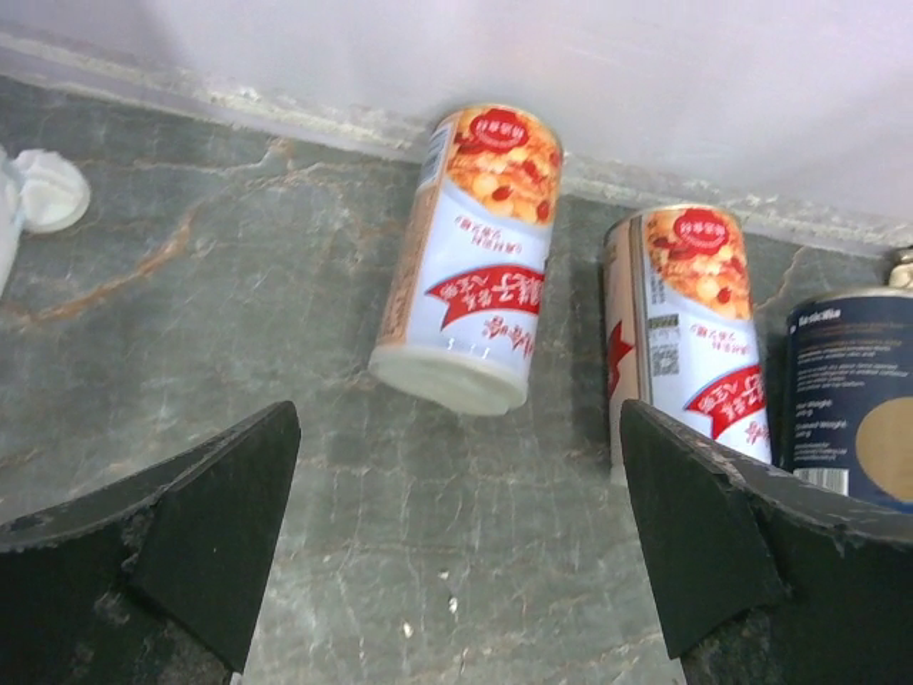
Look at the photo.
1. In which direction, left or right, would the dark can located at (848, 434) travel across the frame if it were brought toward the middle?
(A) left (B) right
A
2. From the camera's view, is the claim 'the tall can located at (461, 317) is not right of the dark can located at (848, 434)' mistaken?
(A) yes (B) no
B
